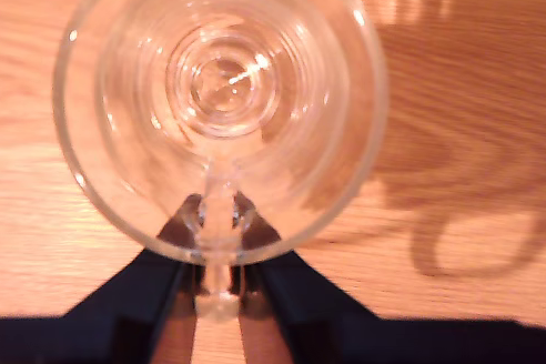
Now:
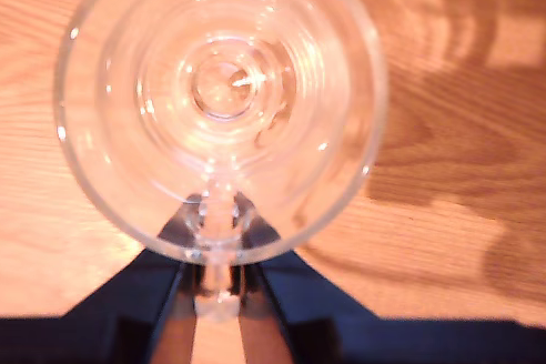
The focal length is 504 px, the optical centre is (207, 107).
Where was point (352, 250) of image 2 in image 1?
hidden
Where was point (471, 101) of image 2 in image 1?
[394, 96]
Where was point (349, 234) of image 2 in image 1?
hidden
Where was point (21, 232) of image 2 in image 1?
out of view
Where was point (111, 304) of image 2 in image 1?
on the gripper
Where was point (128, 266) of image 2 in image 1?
on the gripper
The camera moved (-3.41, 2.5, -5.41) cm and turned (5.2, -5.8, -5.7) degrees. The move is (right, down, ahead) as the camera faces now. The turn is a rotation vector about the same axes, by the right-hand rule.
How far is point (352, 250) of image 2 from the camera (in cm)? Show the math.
Same point in image 1: hidden, so can't triangulate
Depth by eye: about 25.5 cm
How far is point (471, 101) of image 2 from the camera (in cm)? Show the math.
Same point in image 1: (394, 96)
Lens distortion: small
Without the rotation = (394, 96) rotated by (-5.2, 5.8, 5.7) degrees = (453, 164)
Parallax in y = 164 - 101 = 63 px
Pixels from centre = 164 - 107 = 57 px
Depth = (focal length * move down - pixels from centre * move ahead) / parallax = (504 * 2.5 - 57 * (-5.41)) / 63 = (1260 - (-308.37)) / 63 = 1568.37 / 63 = 24.9 cm
